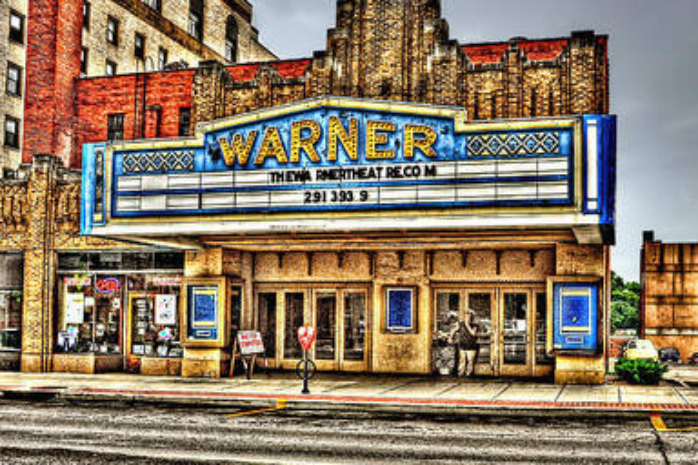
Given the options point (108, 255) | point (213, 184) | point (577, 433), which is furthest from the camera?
point (108, 255)

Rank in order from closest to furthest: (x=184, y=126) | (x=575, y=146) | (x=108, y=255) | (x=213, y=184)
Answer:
(x=575, y=146), (x=213, y=184), (x=108, y=255), (x=184, y=126)

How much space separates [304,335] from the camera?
20.2m

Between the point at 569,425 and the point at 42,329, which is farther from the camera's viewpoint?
the point at 42,329

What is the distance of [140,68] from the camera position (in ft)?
156

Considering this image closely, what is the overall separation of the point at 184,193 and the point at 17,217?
26.4 ft

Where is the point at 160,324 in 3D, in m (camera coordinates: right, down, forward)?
(-5.84, 2.86, 25.78)

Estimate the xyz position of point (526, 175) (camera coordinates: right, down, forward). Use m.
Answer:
(4.21, -1.36, 19.01)

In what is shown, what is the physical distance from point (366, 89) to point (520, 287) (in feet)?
23.7

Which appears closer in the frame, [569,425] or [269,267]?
[569,425]

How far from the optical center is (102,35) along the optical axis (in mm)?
44462

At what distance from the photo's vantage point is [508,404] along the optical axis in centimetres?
1706

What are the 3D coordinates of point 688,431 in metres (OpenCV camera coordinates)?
(5.95, 3.50, 13.91)

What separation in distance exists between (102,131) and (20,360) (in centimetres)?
1185

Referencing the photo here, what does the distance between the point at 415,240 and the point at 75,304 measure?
11.4 m

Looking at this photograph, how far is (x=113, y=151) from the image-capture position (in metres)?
23.4

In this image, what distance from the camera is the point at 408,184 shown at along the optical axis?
2008cm

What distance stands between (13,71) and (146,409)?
33.3 m

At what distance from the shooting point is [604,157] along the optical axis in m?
18.4

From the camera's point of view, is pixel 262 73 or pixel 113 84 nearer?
pixel 262 73

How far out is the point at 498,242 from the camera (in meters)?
22.4

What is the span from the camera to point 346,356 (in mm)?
24612

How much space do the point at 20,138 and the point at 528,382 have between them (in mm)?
34651
